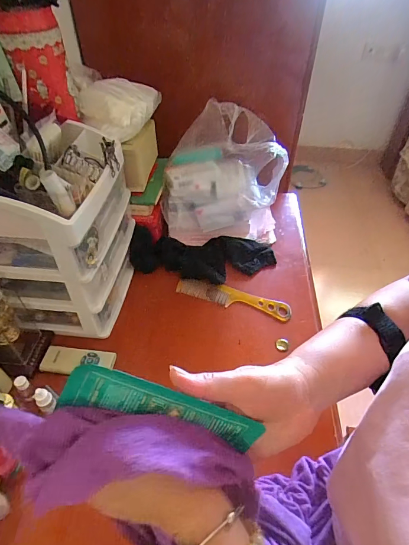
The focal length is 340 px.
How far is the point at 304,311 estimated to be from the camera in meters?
0.591

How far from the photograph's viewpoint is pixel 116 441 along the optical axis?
0.686 feet

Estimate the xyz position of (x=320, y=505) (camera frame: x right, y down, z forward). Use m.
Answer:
(0.130, 0.262, 0.384)

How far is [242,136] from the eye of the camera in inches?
27.31

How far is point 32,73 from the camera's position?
1.687 ft

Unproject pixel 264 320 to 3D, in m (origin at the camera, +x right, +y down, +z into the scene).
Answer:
(0.103, 0.081, 0.585)

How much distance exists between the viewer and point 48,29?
50.9 centimetres

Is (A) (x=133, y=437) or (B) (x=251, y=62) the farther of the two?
(B) (x=251, y=62)

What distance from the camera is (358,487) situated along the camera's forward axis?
23.6cm

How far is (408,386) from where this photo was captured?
0.221 meters

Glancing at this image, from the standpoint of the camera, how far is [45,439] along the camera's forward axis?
0.729ft

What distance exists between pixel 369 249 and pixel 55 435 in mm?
2137

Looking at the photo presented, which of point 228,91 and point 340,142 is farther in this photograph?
point 340,142

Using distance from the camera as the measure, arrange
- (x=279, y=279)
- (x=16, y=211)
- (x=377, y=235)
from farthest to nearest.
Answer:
(x=377, y=235) > (x=279, y=279) > (x=16, y=211)

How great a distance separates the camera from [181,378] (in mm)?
241

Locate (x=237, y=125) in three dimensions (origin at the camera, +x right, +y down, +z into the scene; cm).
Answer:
(6.6, -29.0, 67.3)

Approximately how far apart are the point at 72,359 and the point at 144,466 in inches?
14.40

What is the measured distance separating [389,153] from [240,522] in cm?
237.5

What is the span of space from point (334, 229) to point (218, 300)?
5.774ft

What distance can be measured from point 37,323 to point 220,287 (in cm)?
31.7

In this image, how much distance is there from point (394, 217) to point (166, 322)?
6.395ft

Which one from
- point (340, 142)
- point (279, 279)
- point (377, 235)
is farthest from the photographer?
point (340, 142)

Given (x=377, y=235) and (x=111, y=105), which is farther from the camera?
(x=377, y=235)
